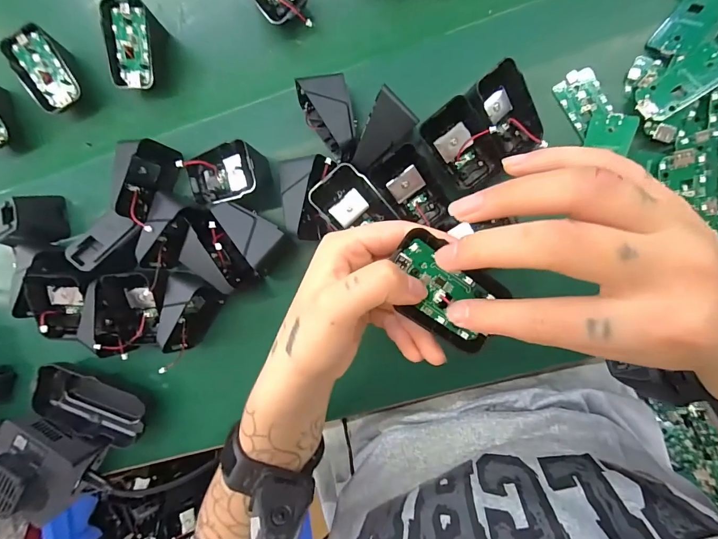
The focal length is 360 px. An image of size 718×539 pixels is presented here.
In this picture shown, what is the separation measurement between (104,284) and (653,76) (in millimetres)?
478

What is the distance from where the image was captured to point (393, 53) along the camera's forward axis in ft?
1.09

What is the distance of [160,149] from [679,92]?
0.42 metres

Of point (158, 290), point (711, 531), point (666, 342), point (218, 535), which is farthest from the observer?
point (158, 290)

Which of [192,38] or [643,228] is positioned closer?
[643,228]

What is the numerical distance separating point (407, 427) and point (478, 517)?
0.395 feet

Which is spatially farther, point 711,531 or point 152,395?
point 152,395

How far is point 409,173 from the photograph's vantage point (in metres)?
0.29

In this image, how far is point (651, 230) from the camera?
129 millimetres

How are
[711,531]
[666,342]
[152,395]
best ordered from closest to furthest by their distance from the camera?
[666,342]
[711,531]
[152,395]

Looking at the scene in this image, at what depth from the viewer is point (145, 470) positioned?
58.9 cm

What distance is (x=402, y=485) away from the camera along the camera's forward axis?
31.4 centimetres

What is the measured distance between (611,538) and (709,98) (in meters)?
0.31

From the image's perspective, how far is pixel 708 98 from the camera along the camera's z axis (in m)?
0.27

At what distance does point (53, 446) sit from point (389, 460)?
29.9cm

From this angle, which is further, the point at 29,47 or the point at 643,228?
the point at 29,47

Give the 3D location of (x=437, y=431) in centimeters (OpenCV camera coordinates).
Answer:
(6.8, 14.0, 31.6)

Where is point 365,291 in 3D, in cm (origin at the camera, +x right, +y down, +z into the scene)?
(0.3, 1.1, 17.7)

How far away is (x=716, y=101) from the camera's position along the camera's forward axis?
26.2 centimetres

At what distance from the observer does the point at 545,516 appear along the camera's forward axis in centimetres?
20.7

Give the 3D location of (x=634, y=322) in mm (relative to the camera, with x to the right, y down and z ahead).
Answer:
(98, 19, 127)

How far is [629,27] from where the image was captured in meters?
0.28

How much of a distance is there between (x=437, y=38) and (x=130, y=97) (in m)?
0.29
